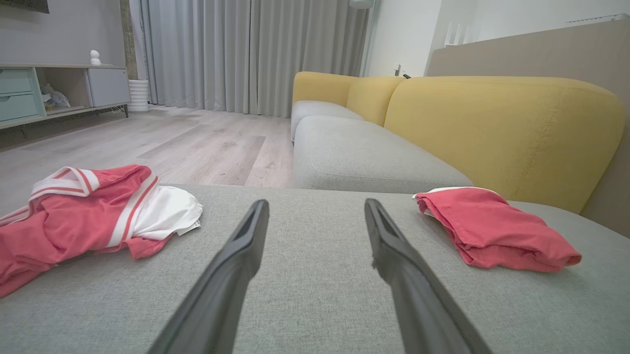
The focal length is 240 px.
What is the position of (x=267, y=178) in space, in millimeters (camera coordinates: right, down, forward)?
(-279, -52, 1432)

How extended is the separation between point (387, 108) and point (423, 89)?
463 mm

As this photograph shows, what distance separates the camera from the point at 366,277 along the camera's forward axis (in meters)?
0.253

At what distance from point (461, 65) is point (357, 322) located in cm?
168.4

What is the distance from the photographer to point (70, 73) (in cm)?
185.3

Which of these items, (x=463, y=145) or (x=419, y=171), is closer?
(x=419, y=171)

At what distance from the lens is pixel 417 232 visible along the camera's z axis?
0.340m

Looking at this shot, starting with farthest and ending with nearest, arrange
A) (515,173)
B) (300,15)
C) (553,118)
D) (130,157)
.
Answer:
(300,15) > (130,157) > (515,173) > (553,118)

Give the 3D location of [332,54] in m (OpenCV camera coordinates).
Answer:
(0.256, -1.898, 3.391)

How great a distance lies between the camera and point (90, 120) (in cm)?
221.3

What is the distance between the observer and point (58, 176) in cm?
26.2

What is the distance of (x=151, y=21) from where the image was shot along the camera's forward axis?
118.84 inches

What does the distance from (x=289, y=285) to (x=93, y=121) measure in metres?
2.945

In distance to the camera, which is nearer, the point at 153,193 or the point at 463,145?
the point at 153,193

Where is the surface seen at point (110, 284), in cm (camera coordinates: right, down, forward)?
(-18.9, 9.0, 21.3)

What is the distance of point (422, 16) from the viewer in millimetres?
1834

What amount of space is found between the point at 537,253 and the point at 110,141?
233.4cm

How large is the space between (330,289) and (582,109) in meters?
0.834

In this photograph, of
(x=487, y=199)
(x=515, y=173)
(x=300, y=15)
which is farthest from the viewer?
(x=300, y=15)

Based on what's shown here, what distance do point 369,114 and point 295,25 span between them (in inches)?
85.45

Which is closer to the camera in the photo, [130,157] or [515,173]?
[515,173]

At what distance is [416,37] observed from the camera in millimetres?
1917

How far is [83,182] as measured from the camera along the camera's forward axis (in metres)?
0.262
